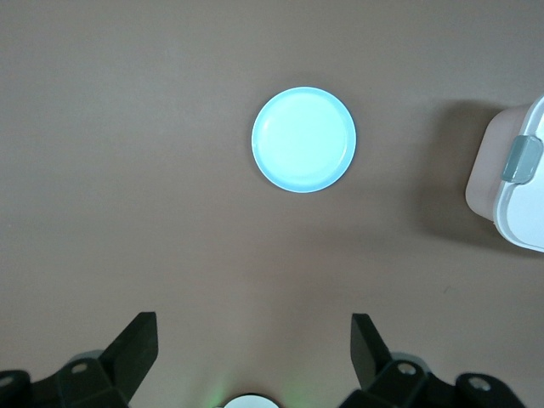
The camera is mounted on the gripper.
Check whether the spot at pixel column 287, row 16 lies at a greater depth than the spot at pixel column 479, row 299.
no
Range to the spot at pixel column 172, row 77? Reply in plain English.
The camera sees the spot at pixel column 172, row 77 at a depth of 58.8 centimetres.
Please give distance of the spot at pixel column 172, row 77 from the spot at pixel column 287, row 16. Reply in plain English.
A straight line from the spot at pixel column 172, row 77 to the spot at pixel column 287, row 16 would be 22.9 centimetres long.
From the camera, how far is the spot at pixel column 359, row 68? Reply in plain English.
Seen from the camera, the spot at pixel column 359, row 68 lies at a depth of 57.8 centimetres.
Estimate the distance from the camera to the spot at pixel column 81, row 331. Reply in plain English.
Along the camera's viewing axis, the spot at pixel column 81, row 331 is 69.3 centimetres out.
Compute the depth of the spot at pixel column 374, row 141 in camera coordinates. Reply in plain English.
Relative to the camera, the spot at pixel column 374, row 141 sits at a depth of 60.3 centimetres.
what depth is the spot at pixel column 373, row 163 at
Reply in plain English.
Seen from the camera, the spot at pixel column 373, row 163 lies at a depth of 61.1 centimetres.
